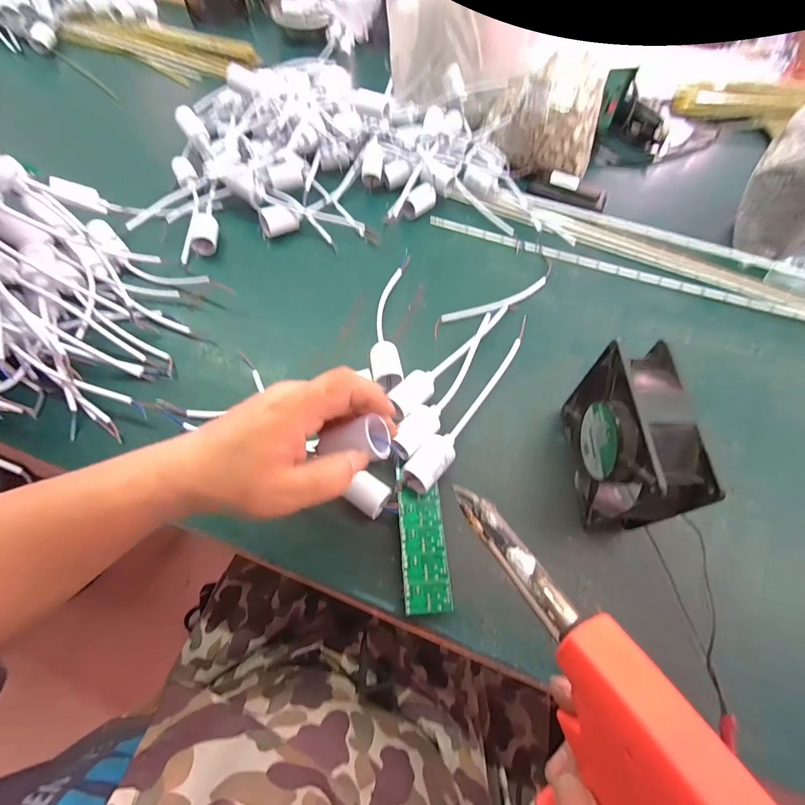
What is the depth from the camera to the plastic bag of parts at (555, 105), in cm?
50.9
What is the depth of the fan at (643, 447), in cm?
30.1
